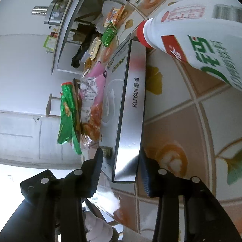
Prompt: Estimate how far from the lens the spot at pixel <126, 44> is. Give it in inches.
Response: about 5.3 in

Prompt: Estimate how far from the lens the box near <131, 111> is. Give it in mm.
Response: about 115 mm

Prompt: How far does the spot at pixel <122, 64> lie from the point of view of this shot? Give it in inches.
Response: about 5.2 in

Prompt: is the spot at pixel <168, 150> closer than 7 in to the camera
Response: yes

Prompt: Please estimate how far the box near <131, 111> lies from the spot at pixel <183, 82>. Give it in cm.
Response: about 6.1 cm

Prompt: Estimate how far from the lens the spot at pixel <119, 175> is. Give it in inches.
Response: about 4.2 in

